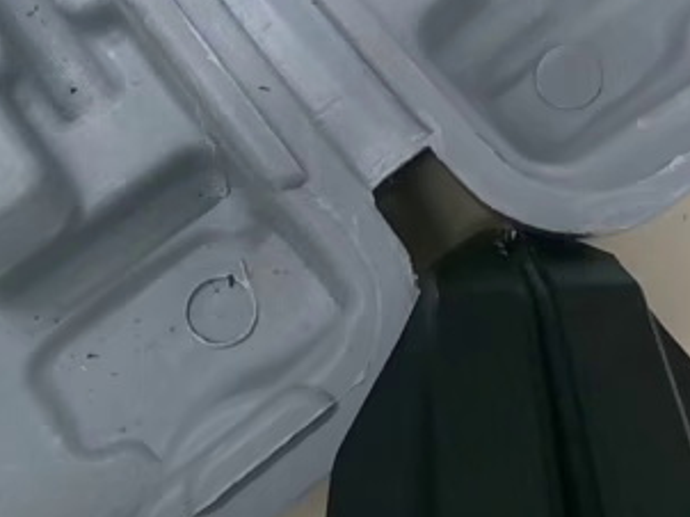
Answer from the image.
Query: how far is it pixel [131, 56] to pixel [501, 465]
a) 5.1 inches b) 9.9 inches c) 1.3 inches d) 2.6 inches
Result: d)
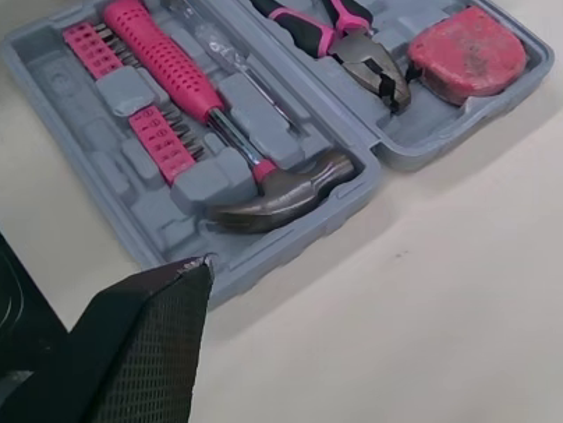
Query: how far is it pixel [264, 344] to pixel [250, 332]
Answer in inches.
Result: 0.3 inches
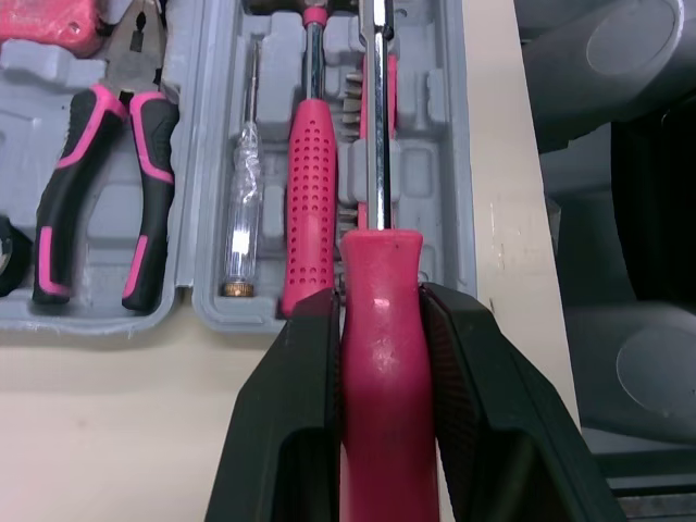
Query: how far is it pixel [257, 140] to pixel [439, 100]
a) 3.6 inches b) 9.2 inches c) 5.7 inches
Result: a)
